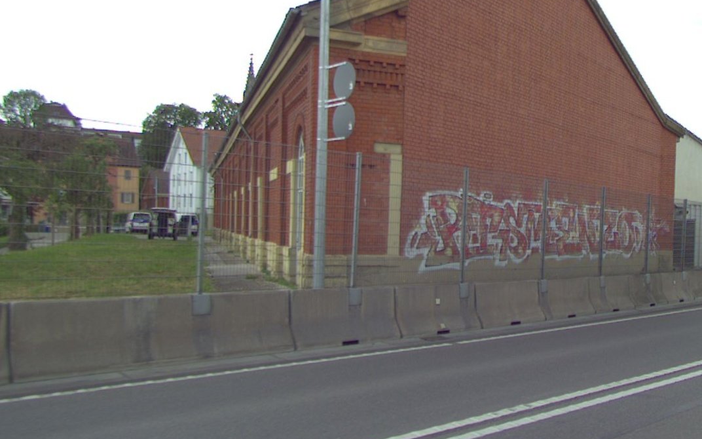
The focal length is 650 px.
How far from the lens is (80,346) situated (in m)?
7.92

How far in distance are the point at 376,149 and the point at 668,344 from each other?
619 centimetres

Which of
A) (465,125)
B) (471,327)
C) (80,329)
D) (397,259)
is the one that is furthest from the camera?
(465,125)

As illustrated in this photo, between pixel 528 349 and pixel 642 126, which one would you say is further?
pixel 642 126

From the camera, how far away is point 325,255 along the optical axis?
1110 centimetres

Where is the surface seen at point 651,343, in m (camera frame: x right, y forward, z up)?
(4.68, 9.62, -1.86)

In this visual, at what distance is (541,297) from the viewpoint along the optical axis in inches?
520

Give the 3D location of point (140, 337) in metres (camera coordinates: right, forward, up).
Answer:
(-2.58, 8.32, -1.41)

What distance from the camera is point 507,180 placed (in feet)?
50.0

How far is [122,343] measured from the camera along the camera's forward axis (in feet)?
26.8

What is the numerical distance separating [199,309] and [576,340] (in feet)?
18.7

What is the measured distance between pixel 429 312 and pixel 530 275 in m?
5.74

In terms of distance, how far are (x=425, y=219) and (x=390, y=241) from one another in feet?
3.42

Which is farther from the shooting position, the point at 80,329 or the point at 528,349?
the point at 528,349

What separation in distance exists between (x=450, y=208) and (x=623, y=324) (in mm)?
4182

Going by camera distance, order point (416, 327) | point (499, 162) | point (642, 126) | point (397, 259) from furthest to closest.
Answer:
point (642, 126)
point (499, 162)
point (397, 259)
point (416, 327)

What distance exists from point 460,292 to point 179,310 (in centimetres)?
522

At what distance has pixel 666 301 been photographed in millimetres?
16654

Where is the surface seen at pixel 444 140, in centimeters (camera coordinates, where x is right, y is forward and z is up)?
(198, 1357, 159)

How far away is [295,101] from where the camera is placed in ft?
48.1

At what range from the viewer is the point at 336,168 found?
12.2m

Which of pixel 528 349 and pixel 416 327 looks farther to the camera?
pixel 416 327

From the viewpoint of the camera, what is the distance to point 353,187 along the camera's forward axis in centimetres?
1245
